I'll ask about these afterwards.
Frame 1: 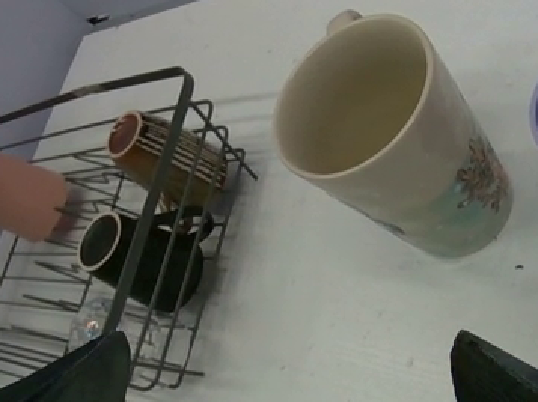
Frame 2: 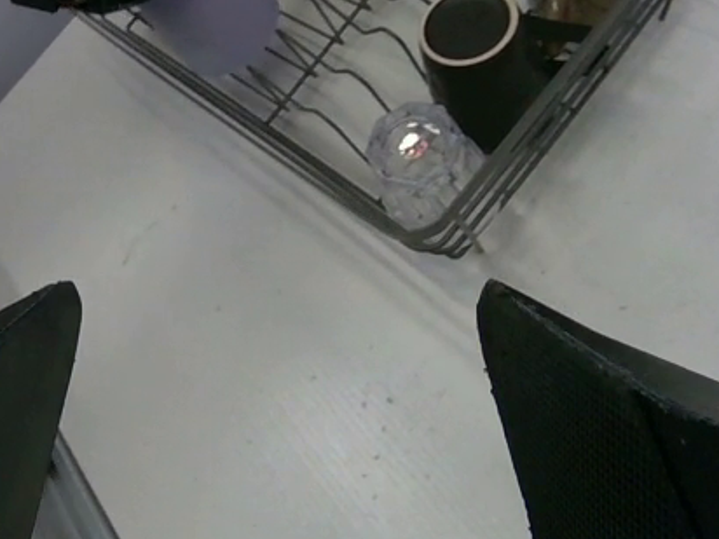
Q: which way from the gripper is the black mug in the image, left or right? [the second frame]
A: Right.
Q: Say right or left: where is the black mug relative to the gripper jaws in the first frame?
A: Left.
